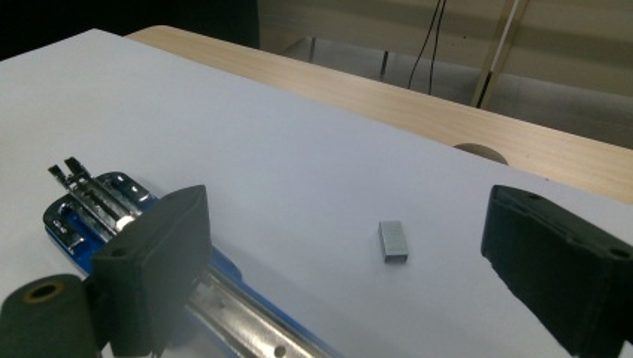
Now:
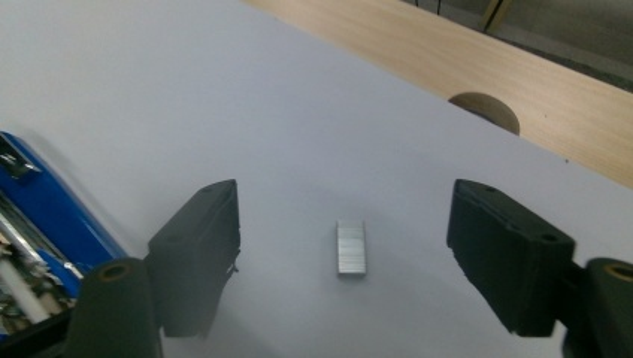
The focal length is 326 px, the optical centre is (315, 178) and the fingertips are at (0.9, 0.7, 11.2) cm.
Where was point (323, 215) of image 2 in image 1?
[363, 217]
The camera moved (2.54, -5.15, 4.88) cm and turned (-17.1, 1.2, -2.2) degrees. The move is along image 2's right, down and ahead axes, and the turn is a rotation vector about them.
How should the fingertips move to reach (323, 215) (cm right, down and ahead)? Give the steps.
Match in image 1: (363, 217)
Lens distortion: small
Without the rotation = (363, 217) rotated by (17.1, -1.2, 2.2) degrees = (357, 121)
Parallax in y = 121 − 215 = -94 px
Pixels from centre = 121 − 178 = -57 px
Depth = (focal length × move down − pixels from centre × move ahead) ÷ parallax = (326 × (-5.15) − (-57) × 4.88) ÷ (-94) = (-1678.9 − (-278.16)) ÷ (-94) = -1400.74 ÷ (-94) = 14.9 cm
Right of the camera = (x − centre x) × depth ÷ focal length = (323 − 315) × 14.9 ÷ 326 = 0.4 cm
Down from the camera = (y − centre y) × depth ÷ focal length = (215 − 178) × 14.9 ÷ 326 = 1.7 cm
From the fingertips = (right, down, depth) − fingertips = (0.4, 1.7, 14.9) − (0.9, 0.7, 11.2) = (-0.5, 1.0, 3.7) cm
Is that point where the fingertips would close? no
